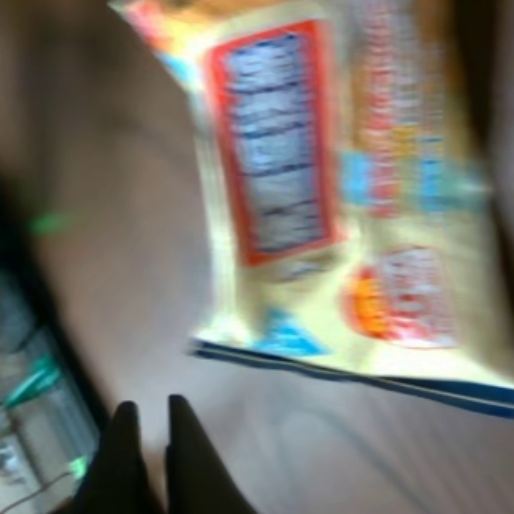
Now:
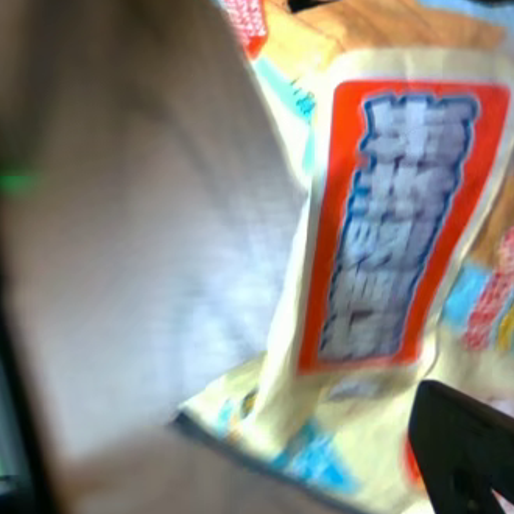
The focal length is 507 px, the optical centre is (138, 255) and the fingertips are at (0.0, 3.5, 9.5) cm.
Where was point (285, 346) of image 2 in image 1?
[230, 249]
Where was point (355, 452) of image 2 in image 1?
[317, 321]
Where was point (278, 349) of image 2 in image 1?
[226, 253]
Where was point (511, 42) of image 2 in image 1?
out of view
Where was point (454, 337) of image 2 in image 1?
[366, 210]
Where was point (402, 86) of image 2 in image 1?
[244, 40]
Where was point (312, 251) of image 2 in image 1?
[222, 172]
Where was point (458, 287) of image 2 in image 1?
[347, 170]
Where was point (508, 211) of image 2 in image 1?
[357, 103]
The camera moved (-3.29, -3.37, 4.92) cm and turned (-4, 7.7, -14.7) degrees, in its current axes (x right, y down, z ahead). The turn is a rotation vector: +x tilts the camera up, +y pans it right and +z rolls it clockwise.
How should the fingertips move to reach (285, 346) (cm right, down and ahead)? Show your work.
Same point in image 1: (230, 249)
Lens distortion: small
Without the rotation = (230, 249) rotated by (4, -7.7, 14.7) degrees = (165, 229)
Shift in x = 165 − 285 = -120 px
Pixels from centre = 165 − 138 = 27 px
Depth = (focal length × move right − pixels from centre × move ahead) ÷ shift = (507 × (-3.29) − 27 × 4.92) ÷ (-120) = (-1668.03 − 132.84) ÷ (-120) = -1800.87 ÷ (-120) = 15.0 cm
Right of the camera = (x − centre x) × depth ÷ focal length = (285 − 138) × 15.0 ÷ 507 = 4.3 cm
Down from the camera = (y − centre y) × depth ÷ focal length = (346 − 255) × 15.0 ÷ 507 = 2.7 cm
From the fingertips = (right, down, depth) − fingertips = (4.3, 2.7, 15.0) − (0.0, 3.5, 9.5) = (4.3, -0.8, 5.5) cm
Between the fingers? no
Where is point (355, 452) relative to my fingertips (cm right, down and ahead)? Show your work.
Same point in image 1: (317, 321)
Lens distortion: small
Without the rotation = (317, 321) rotated by (4, -7.7, 14.7) degrees = (226, 317)
Shift in y = 317 − 452 = -135 px
Pixels from centre = 317 − 255 = 62 px
Depth = (focal length × move down − pixels from centre × move ahead) ÷ shift = (507 × (-3.37) − 62 × 4.92) ÷ (-135) = (-1708.59 − 305.04) ÷ (-135) = -2013.63 ÷ (-135) = 14.9 cm
Right of the camera = (x − centre x) × depth ÷ focal length = (355 − 138) × 14.9 ÷ 507 = 6.4 cm
Down from the camera = (y − centre y) × depth ÷ focal length = (452 − 255) × 14.9 ÷ 507 = 5.8 cm
From the fingertips = (right, down, depth) − fingertips = (6.4, 5.8, 14.9) − (0.0, 3.5, 9.5) = (6.4, 2.3, 5.4) cm
Between the fingers? no
